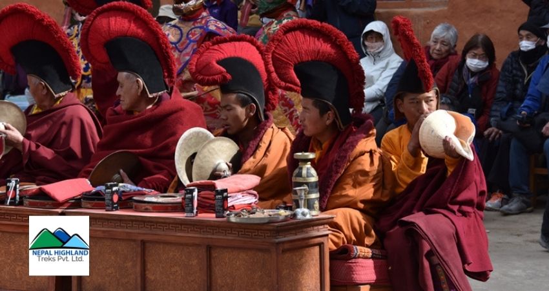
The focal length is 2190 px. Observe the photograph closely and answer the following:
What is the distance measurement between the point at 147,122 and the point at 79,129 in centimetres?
114

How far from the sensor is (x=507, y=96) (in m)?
18.5

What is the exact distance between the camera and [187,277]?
11.4 m

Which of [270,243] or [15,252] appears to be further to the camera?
[15,252]

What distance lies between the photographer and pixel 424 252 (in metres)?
11.1

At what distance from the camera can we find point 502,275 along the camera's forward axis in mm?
14078

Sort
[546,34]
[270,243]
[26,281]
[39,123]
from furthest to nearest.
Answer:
[546,34] > [39,123] > [26,281] > [270,243]

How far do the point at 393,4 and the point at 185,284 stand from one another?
10.2 metres

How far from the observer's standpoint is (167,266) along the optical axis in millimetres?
11570

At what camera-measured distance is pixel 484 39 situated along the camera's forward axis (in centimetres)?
1859

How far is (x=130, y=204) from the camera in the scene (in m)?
12.5

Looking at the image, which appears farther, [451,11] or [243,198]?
[451,11]

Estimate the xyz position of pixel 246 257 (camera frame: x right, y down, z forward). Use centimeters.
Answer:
(-14, 56, 1096)

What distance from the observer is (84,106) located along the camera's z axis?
50.6ft

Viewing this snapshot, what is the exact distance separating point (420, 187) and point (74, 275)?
1992 millimetres

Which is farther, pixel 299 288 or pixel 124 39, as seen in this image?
pixel 124 39

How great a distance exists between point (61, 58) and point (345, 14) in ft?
19.0

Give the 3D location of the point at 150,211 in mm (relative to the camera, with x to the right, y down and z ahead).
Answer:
(-676, 362, 11945)

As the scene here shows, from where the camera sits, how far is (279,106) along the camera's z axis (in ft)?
56.4

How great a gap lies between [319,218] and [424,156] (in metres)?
1.30

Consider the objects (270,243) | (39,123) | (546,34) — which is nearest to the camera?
(270,243)

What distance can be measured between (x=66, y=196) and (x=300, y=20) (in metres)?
1.68

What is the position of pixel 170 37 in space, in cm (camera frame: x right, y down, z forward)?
(-84, -88, 1780)
